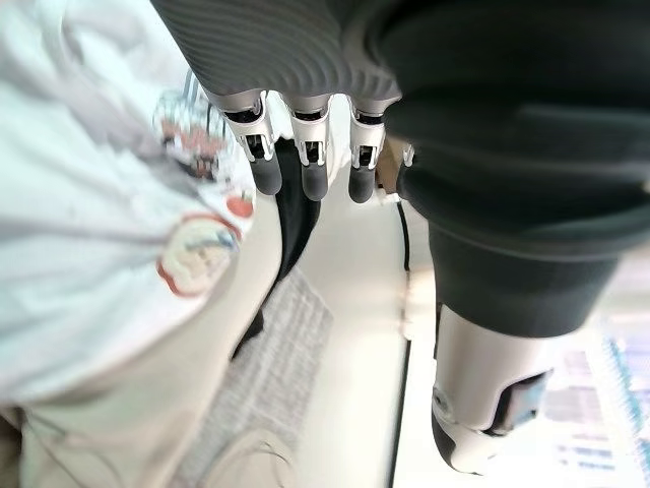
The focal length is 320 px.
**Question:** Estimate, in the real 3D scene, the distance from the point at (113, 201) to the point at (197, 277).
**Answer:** 0.095 metres.

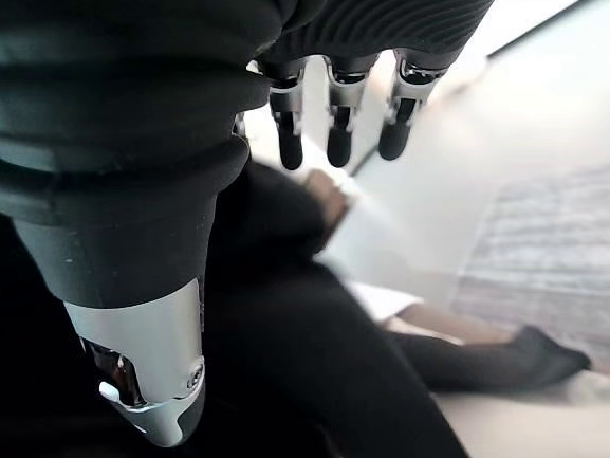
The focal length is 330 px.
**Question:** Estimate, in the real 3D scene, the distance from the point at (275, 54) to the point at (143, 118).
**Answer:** 0.050 metres.

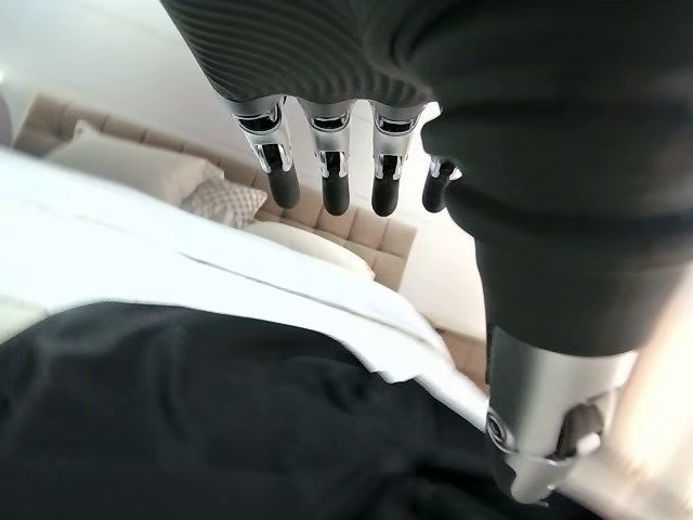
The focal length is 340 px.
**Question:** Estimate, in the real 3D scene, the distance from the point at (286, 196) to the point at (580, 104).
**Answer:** 0.137 metres.

